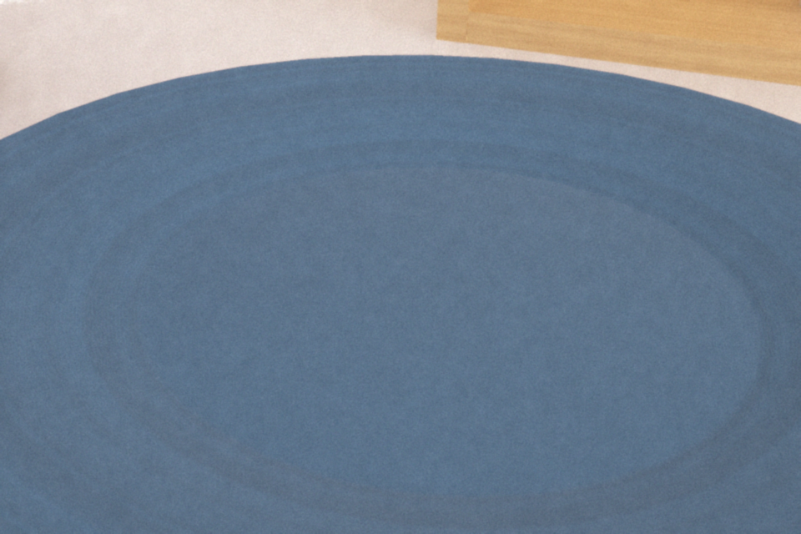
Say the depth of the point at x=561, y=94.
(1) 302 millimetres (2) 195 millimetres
(1)
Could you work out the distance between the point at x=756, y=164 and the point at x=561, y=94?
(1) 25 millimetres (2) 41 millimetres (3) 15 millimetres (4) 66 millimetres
(4)
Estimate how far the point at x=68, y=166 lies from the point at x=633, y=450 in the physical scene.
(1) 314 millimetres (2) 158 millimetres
(2)
